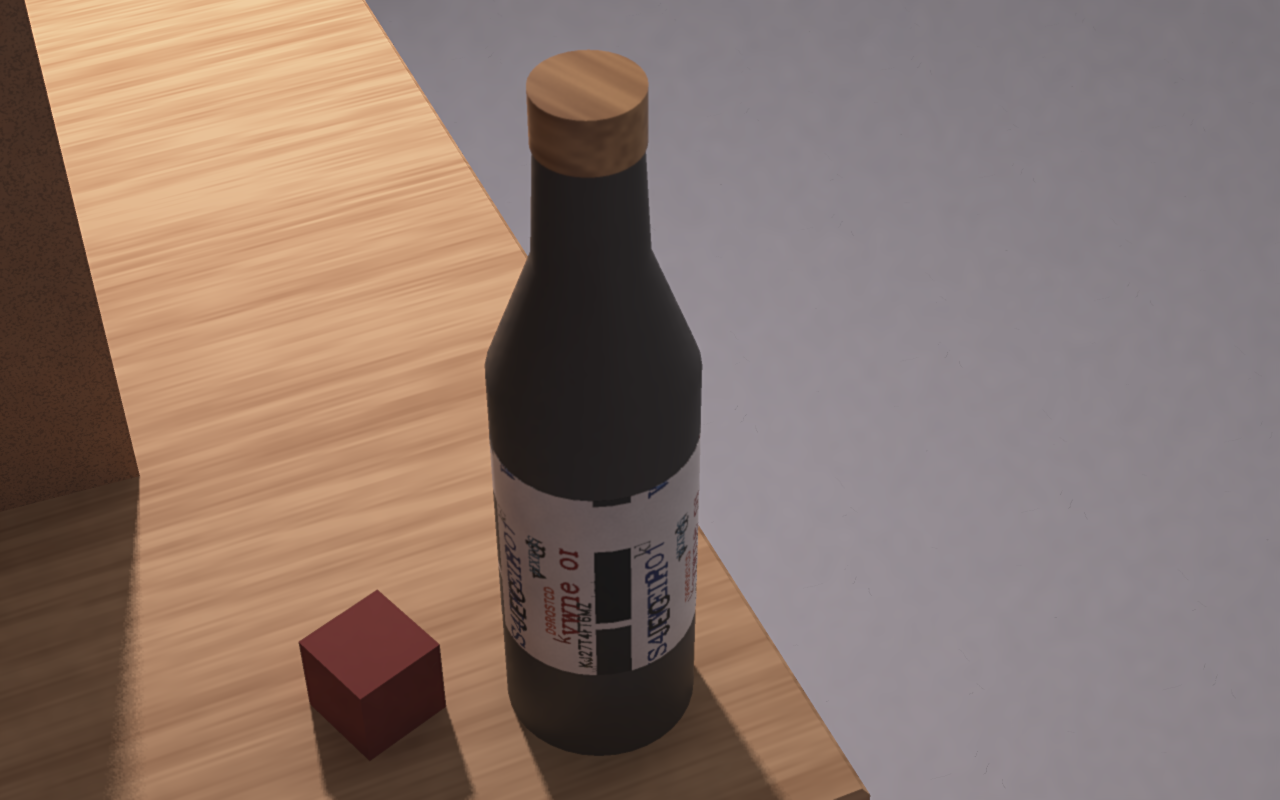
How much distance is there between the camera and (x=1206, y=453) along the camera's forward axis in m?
1.63

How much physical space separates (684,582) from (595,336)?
104 mm

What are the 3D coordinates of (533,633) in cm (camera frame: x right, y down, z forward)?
(-3.2, 6.9, 60.7)

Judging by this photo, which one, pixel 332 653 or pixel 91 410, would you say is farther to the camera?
pixel 91 410

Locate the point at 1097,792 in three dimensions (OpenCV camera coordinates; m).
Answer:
(0.311, 0.266, 1.391)

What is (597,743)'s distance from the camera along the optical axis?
634 millimetres

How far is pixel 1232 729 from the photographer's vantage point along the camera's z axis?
143.0cm

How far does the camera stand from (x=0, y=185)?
2.061 ft

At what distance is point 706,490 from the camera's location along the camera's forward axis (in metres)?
1.60

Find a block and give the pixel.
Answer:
(373, 674)

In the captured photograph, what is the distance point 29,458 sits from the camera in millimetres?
703

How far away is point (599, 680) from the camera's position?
612mm

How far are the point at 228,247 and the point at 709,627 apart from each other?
10.70 inches

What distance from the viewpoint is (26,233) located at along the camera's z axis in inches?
25.31

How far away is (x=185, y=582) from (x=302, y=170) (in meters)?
0.23

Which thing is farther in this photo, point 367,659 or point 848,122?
point 848,122

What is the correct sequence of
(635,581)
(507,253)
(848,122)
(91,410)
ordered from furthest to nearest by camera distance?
(848,122) > (507,253) > (91,410) > (635,581)

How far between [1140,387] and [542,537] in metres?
1.19
